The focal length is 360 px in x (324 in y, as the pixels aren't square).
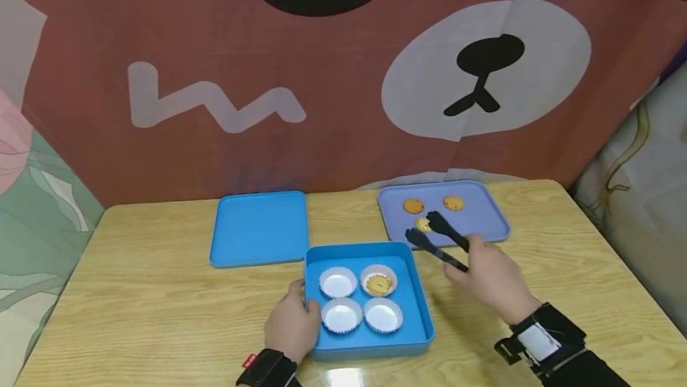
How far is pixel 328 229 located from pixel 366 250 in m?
0.105

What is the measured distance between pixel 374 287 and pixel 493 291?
21.2 centimetres

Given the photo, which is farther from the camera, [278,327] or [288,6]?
[278,327]

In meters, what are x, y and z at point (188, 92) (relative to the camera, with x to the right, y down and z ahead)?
(-0.246, -0.176, 0.547)

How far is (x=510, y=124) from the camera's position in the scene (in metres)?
0.679

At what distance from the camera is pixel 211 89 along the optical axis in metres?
0.543

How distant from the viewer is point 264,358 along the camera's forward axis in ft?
1.530

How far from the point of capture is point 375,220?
742mm

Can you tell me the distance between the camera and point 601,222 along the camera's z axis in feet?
2.464

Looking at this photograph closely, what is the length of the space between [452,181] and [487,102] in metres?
0.231

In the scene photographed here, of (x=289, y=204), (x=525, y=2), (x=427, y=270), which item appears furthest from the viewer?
(x=289, y=204)

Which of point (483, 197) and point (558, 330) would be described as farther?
point (483, 197)

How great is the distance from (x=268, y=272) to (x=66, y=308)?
0.345 meters

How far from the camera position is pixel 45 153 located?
1.923ft

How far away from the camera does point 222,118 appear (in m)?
0.585

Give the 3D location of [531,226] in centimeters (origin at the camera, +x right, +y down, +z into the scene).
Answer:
(37.8, 7.3, 74.6)

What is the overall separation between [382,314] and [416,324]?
0.055m

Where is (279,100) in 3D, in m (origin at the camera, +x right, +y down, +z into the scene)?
(-0.103, -0.166, 0.564)

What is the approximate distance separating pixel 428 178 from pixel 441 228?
22.5cm

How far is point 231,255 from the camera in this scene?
66.2 centimetres

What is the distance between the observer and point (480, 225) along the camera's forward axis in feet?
2.392

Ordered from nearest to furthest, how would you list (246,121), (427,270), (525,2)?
(525,2)
(246,121)
(427,270)

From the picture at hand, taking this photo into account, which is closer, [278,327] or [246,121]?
[278,327]
